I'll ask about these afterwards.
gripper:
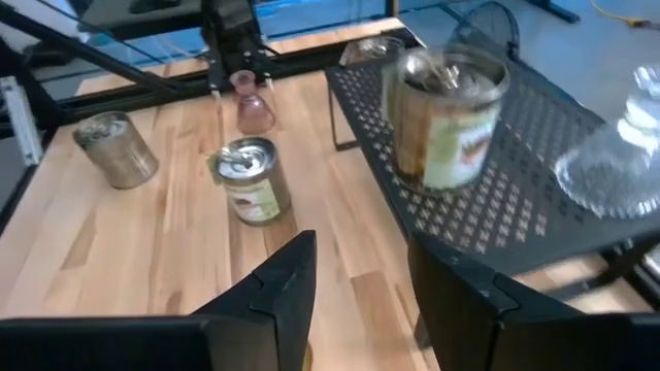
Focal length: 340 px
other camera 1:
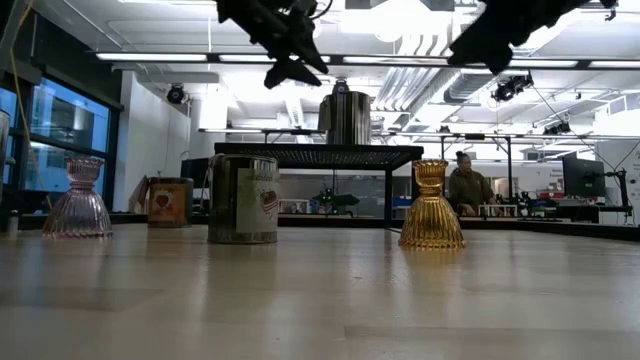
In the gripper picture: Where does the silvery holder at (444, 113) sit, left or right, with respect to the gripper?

Right.

